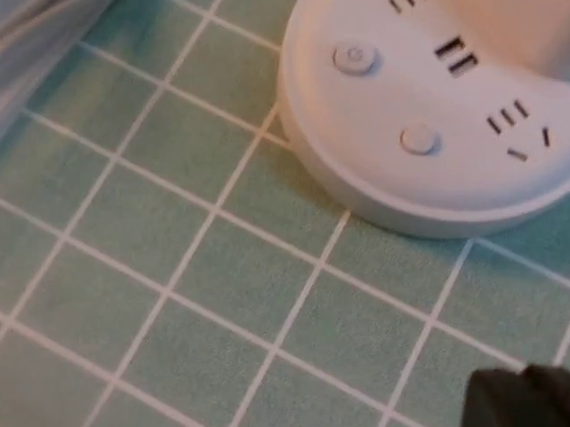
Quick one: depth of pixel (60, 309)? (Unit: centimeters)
30.6 cm

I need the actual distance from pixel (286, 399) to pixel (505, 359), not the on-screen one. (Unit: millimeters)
85 mm

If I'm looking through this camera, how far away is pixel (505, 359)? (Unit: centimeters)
31.7 cm

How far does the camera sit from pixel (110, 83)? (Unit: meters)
0.337 m

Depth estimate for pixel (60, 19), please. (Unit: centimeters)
33.4 cm

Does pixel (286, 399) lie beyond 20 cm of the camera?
yes

